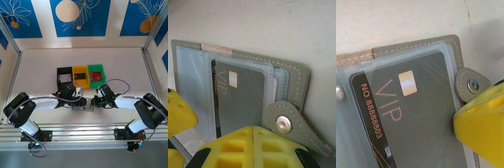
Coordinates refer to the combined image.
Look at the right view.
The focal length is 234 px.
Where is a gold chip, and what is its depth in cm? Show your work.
Pixel: (407, 83)
Edges: (404, 71), (410, 94)
Size in pixels = sqrt((410 - 404)^2 + (94 - 71)^2) = 24 px
Actual size ≈ 1.2 cm
Depth = focal length * actual size / size in pixels = 234 * 1.2 / 24 = 11.7 cm
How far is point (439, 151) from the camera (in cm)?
13.5
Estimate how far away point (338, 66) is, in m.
0.10
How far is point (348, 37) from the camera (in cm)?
10.3
